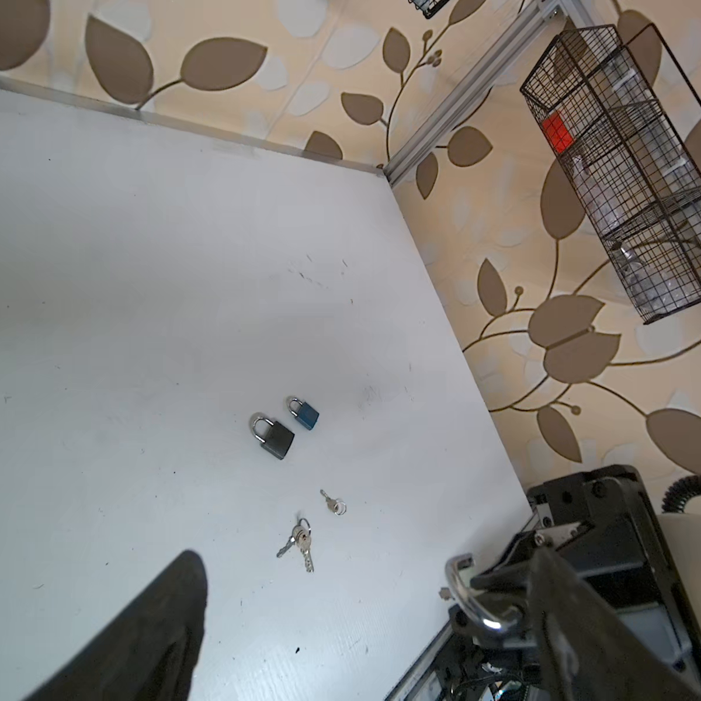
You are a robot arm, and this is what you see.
**Still short of the small blue padlock at (307, 415) after the jaws advance 70 centimetres straight ahead? Yes or no?**
No

**Is it a move to the right to line the TCP up with the black padlock at (276, 441)? Yes or no?**
No

**In this wrist-cam shot, is the key at (303, 536) on the left or the right side of the fingers?**
From what I can see, left.

**How far ahead of the fingertips, along the gripper's axis, is the key at (303, 536), in cm?**
Still 23.8 centimetres.

**State whether the small blue padlock at (307, 415) appears left or right of the gripper.**
From what I can see, left.

